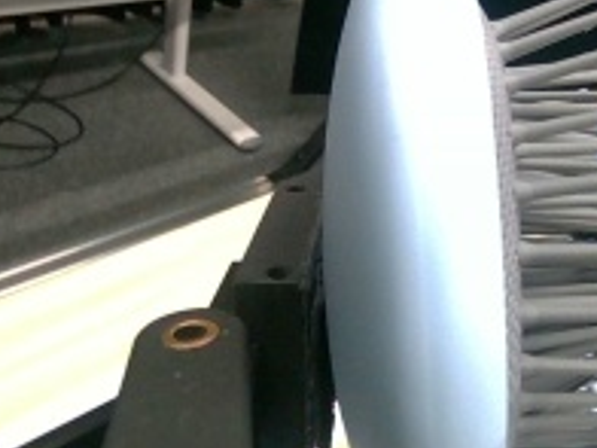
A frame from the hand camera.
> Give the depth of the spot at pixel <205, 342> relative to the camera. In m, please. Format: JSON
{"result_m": 0.075}
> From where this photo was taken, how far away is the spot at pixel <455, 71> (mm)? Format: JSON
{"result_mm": 67}
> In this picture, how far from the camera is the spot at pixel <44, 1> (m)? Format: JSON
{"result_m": 1.572}
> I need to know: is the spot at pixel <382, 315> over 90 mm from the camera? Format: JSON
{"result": false}
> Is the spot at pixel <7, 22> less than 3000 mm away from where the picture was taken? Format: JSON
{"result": true}
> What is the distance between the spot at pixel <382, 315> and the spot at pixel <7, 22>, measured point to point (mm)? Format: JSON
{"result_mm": 2125}
